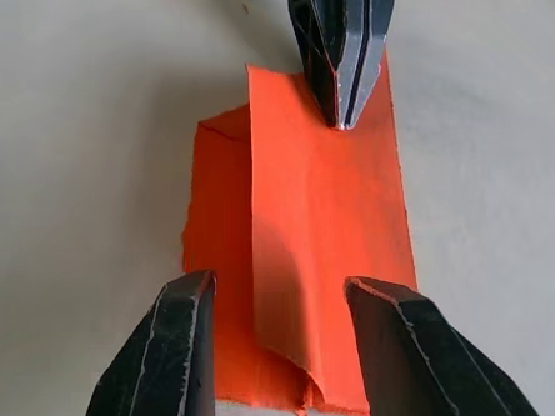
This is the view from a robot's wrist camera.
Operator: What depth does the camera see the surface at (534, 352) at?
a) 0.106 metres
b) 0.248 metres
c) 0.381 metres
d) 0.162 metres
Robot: d
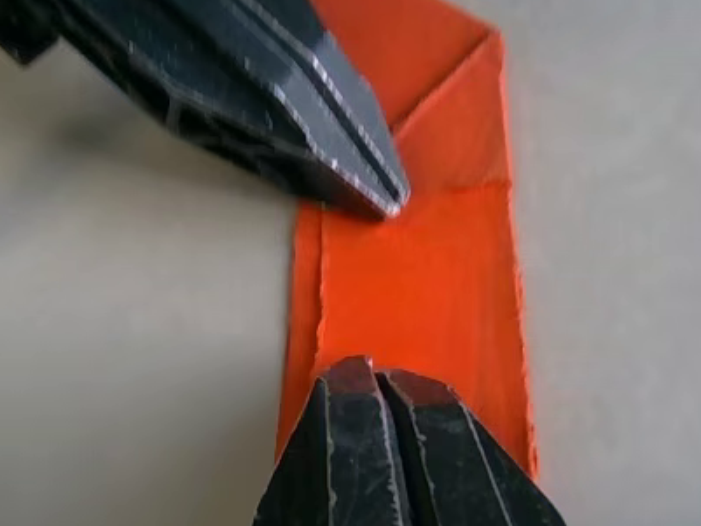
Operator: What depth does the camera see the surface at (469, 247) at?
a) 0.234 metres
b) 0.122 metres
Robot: b
